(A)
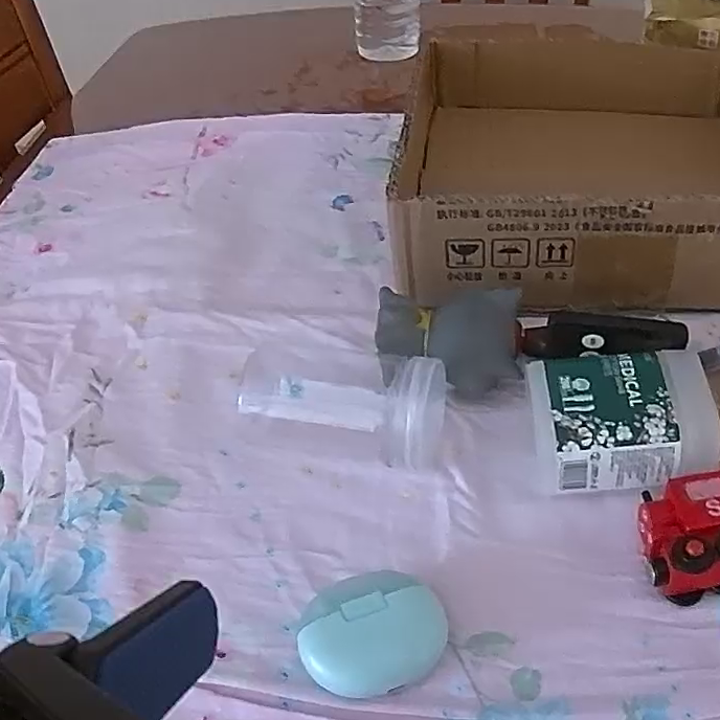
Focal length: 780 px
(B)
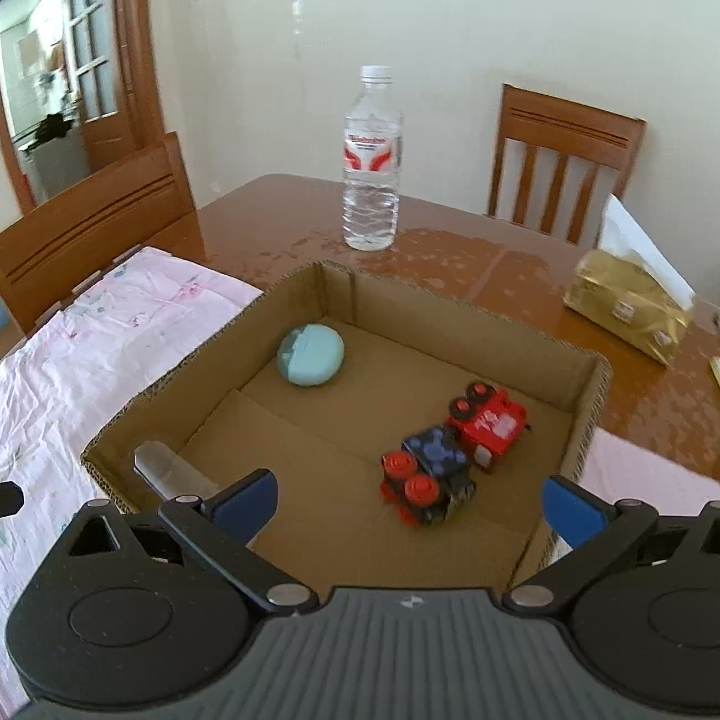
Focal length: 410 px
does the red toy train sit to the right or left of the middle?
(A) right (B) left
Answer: (A)
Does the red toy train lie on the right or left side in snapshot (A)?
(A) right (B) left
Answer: (A)
